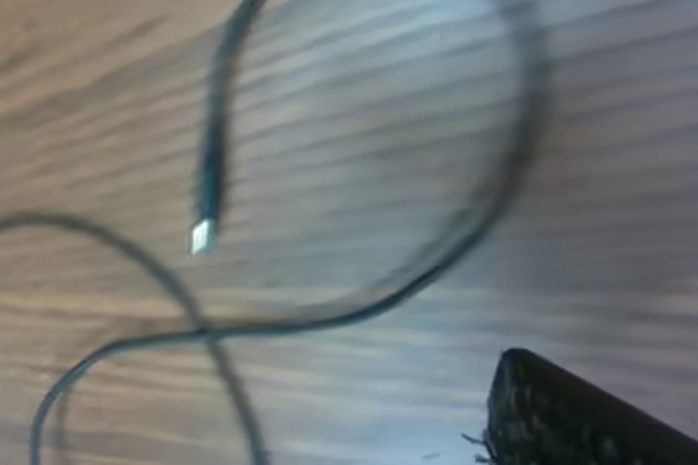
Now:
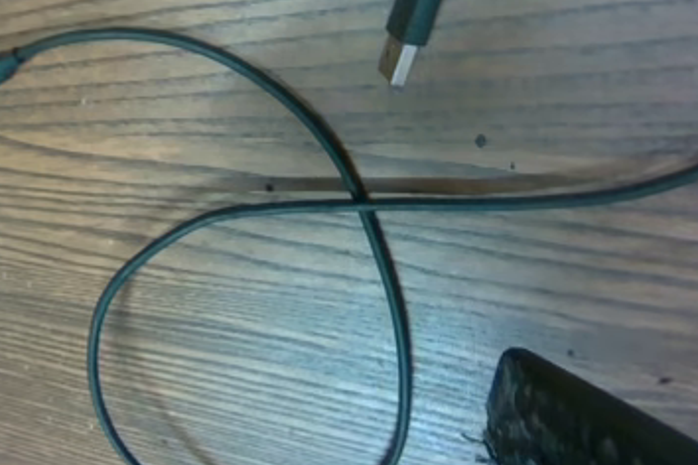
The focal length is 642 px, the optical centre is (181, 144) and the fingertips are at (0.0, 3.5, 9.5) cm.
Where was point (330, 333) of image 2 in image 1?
[203, 436]
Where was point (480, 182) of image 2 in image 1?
[277, 313]
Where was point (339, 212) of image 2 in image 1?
[191, 341]
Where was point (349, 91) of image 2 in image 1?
[183, 253]
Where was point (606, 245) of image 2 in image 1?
[366, 353]
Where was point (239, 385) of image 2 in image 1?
out of view
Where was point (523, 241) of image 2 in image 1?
[314, 355]
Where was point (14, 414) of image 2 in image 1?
out of view
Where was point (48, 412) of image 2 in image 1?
out of view
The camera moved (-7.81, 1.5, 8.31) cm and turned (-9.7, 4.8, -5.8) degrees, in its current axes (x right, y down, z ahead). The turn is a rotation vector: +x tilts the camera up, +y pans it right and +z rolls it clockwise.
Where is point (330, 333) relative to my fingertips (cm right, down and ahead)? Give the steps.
In image 1: (203, 436)
Lens distortion: small
Corrected for the turn = (203, 436) rotated by (9.7, -4.8, 5.8) degrees = (127, 312)
Disparity in x = 127 - 330 = -203 px
Pixels from centre = 127 - 181 = -54 px
Depth = (focal length * move right - pixels from centre * move ahead) / disparity = (642 * (-7.81) - (-54) * 8.31) / (-203) = (-5014.02 - (-448.74)) / (-203) = -4565.28 / (-203) = 22.5 cm
Right of the camera = (x - centre x) * depth / focal length = (330 - 181) * 22.5 / 642 = 5.2 cm
Down from the camera = (y - centre y) * depth / focal length = (333 - 144) * 22.5 / 642 = 6.6 cm
Offset = (right, down, depth) - fingertips = (5.2, 6.6, 22.5) - (0.0, 3.5, 9.5) = (5.2, 3.1, 13.0) cm
Between the fingers? no
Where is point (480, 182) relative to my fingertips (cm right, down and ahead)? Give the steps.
In image 1: (277, 313)
Lens distortion: small
Corrected for the turn = (277, 313) rotated by (9.7, -4.8, 5.8) degrees = (209, 206)
Disparity in x = 209 - 480 = -271 px
Pixels from centre = 209 - 181 = 28 px
Depth = (focal length * move right - pixels from centre * move ahead) / disparity = (642 * (-7.81) - 28 * 8.31) / (-271) = (-5014.02 - 232.68) / (-271) = -5246.7 / (-271) = 19.4 cm
Right of the camera = (x - centre x) * depth / focal length = (480 - 181) * 19.4 / 642 = 9.0 cm
Down from the camera = (y - centre y) * depth / focal length = (182 - 144) * 19.4 / 642 = 1.1 cm
Offset = (right, down, depth) - fingertips = (9.0, 1.1, 19.4) - (0.0, 3.5, 9.5) = (9.0, -2.4, 9.9) cm
Between the fingers? no
